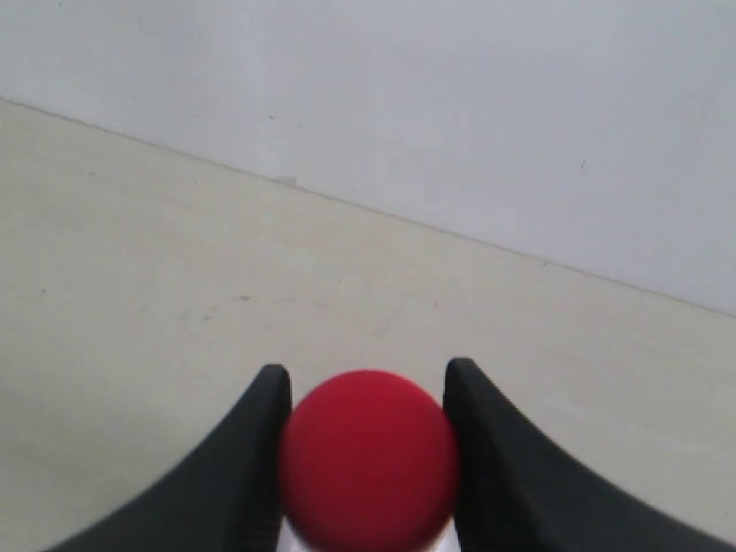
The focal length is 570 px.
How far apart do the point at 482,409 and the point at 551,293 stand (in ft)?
1.209

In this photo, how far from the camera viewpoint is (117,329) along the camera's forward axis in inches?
14.53

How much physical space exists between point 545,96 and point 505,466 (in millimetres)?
315

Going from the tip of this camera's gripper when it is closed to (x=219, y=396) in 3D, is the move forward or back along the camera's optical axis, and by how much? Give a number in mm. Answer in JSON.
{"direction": "forward", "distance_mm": 229}

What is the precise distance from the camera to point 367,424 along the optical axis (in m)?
0.093

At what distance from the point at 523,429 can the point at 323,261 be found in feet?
1.138

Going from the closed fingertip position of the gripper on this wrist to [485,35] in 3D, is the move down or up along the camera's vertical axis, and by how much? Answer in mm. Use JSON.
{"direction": "up", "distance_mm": 160}

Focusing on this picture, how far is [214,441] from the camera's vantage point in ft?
0.282

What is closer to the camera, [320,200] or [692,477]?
[692,477]

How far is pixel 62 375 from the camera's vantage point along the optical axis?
1.127 ft

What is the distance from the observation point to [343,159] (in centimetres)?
43.7

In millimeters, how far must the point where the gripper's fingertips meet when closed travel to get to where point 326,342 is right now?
266

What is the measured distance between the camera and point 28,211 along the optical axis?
42.2 centimetres

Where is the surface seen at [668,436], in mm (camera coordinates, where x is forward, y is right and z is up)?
(373, 197, -120)

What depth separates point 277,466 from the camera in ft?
0.327

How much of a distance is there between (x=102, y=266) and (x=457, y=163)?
0.854 feet

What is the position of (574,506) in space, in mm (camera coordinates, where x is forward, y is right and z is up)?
(68, 25, -30)

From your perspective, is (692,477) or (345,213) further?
(345,213)

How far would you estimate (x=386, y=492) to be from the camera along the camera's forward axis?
0.288 ft

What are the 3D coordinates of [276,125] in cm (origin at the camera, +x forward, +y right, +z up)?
(43.4, -6.9, 9.7)

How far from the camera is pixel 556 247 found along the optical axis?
44.0 cm

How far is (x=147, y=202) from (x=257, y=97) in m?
0.121

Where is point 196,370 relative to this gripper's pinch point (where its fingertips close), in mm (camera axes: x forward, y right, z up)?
(238, -107, -42)

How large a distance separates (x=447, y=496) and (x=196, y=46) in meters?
0.386
